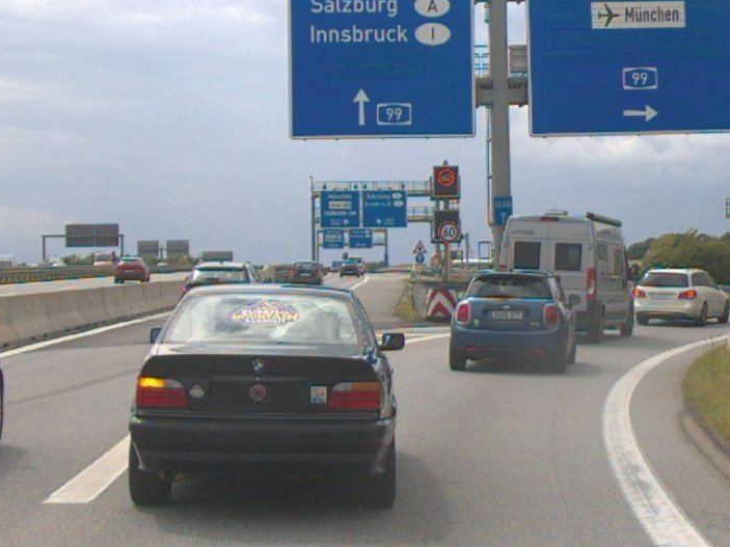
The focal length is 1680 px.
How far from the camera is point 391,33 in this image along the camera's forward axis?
51.9m

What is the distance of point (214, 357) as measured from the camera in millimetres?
9579

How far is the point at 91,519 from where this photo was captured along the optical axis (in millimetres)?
9935

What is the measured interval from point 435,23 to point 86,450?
39.6m

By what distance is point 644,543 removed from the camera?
928 cm

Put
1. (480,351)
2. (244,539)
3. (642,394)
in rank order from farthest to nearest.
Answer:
(480,351), (642,394), (244,539)

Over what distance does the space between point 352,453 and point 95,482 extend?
2.67 metres

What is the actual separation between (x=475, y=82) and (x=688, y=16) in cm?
702

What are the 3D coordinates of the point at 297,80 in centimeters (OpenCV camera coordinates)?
(-209, -571, 5186)

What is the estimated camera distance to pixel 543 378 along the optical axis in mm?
22941

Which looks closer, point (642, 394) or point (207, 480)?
point (207, 480)

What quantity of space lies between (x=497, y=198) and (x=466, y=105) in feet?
9.73

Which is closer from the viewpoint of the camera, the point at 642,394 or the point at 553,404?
the point at 553,404

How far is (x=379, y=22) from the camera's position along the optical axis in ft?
170

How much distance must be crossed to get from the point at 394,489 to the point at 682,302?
35134 mm

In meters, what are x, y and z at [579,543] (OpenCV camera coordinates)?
(1.20, 1.43, 9.32)

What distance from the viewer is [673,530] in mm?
9660

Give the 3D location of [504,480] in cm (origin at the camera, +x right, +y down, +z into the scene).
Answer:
(99, 139, 1188)

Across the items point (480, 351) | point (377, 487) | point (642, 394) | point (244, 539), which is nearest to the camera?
point (244, 539)

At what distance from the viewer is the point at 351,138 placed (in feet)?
170

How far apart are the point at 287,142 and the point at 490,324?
1125 inches

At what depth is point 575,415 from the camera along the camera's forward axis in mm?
17032

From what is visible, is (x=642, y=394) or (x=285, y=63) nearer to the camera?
(x=642, y=394)
